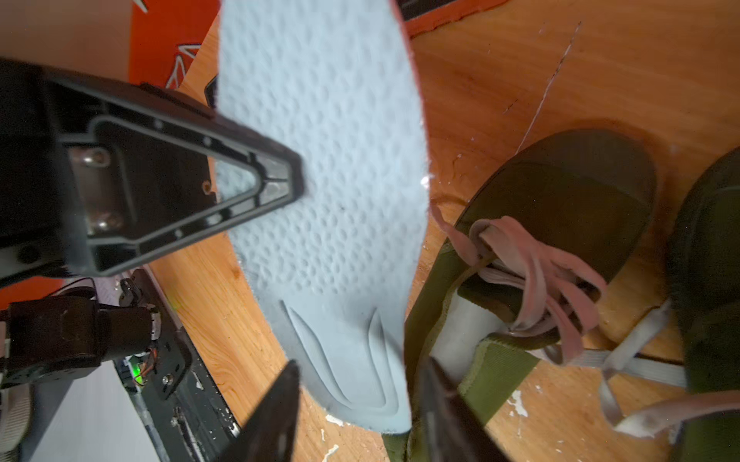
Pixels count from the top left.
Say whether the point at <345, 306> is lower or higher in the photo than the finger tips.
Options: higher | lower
higher
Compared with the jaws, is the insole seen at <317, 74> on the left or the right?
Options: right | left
left
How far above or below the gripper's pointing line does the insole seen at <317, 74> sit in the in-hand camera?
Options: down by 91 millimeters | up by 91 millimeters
up by 91 millimeters
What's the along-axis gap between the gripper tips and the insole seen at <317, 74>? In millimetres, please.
14 millimeters.
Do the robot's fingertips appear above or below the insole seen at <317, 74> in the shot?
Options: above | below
below
